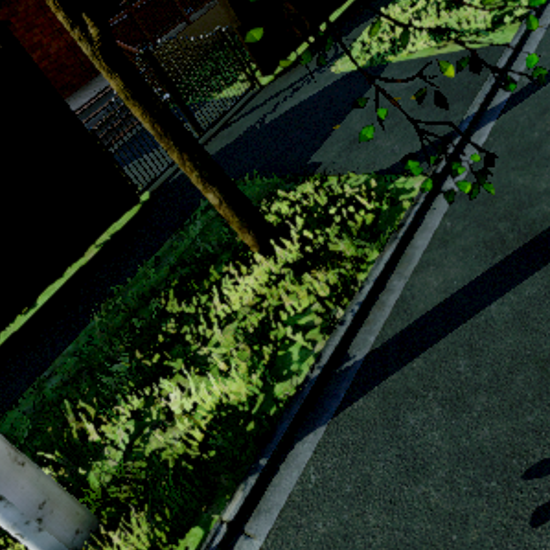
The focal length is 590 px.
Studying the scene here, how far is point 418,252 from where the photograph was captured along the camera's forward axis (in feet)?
14.0

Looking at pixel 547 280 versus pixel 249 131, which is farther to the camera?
pixel 249 131

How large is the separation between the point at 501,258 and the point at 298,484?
5.99 feet

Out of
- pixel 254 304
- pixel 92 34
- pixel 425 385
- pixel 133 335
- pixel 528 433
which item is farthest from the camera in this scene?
pixel 133 335

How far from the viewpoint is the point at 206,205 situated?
21.3 feet

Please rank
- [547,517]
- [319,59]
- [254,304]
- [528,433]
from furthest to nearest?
[254,304]
[528,433]
[547,517]
[319,59]

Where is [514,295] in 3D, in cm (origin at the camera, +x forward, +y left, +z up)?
(348, -143, -10)

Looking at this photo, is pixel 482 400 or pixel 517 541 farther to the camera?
pixel 482 400

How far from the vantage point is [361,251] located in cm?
444

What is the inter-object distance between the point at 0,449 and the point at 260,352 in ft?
5.57

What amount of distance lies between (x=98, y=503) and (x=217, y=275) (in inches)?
78.4

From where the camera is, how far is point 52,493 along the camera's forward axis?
3521mm

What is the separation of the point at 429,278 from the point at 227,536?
6.38 ft

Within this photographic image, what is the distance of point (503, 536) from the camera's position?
2.64m

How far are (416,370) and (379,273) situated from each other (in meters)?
0.93

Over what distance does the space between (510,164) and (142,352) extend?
3315 mm

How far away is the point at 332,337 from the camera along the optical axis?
4037mm

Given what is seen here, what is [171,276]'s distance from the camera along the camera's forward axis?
5.51 m

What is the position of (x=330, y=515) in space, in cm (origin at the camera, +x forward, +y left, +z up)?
(318, -29, -116)

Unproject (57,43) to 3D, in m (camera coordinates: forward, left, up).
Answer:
(12.19, 4.62, 4.99)

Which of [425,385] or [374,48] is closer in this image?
[425,385]

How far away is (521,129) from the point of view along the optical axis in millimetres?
4665

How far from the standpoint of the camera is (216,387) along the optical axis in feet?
13.8
